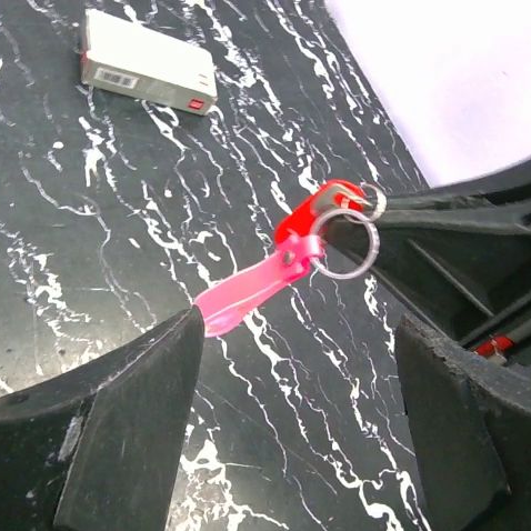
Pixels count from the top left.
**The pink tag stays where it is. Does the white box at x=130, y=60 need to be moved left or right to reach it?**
right

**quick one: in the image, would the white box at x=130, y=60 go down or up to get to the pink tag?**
down

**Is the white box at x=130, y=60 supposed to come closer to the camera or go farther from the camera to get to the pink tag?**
closer

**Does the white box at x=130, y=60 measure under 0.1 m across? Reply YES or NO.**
YES

